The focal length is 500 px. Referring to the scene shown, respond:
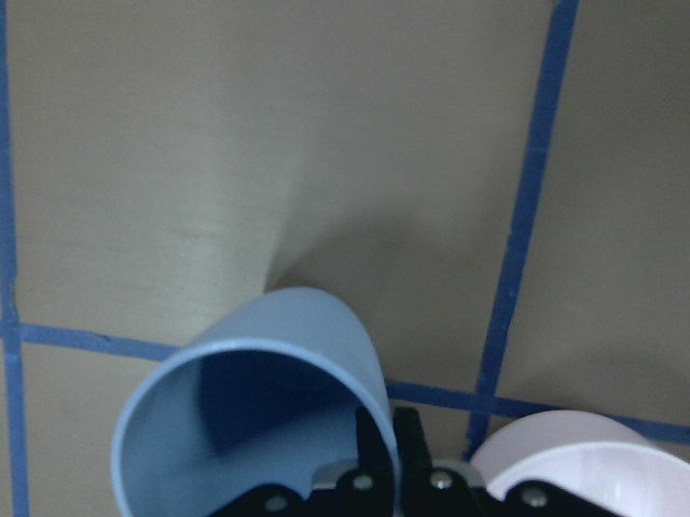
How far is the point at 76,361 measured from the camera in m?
0.268

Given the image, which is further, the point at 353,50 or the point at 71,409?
the point at 71,409

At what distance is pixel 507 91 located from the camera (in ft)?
0.726

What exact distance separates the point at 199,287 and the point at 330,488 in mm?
160

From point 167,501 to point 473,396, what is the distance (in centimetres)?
15.6

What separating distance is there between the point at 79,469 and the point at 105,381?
0.191 ft

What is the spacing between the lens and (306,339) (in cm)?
13.9

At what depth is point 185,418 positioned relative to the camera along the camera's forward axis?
0.170 m

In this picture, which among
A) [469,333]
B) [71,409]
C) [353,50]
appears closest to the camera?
[353,50]

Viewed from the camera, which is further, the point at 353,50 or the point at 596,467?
the point at 596,467

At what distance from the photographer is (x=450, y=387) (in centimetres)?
25.1

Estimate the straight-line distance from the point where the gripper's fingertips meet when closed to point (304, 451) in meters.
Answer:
0.051

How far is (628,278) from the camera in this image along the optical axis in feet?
0.765

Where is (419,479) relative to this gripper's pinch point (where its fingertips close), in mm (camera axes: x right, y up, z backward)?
(4, 7, 46)

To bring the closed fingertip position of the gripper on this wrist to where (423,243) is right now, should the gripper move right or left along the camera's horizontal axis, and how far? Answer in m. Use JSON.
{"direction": "right", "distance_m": 0.023}

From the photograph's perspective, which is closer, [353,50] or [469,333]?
[353,50]

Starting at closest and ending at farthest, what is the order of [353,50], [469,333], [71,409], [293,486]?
[293,486], [353,50], [469,333], [71,409]

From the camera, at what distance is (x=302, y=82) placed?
0.749 feet

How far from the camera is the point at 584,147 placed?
223 mm

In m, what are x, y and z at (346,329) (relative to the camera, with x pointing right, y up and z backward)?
(0.000, -0.026, -0.192)

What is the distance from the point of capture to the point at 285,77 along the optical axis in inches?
9.00

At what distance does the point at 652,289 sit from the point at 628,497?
103 mm

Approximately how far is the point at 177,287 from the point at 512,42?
195mm

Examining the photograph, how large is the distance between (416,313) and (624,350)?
0.331 ft

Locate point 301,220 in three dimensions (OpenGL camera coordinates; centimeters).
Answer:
(-2.2, 1.9, -24.1)

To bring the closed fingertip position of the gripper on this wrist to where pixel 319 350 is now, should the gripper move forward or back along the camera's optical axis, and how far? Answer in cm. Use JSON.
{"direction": "back", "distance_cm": 2.7}

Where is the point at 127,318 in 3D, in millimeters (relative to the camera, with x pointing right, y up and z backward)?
(-115, -30, -260)
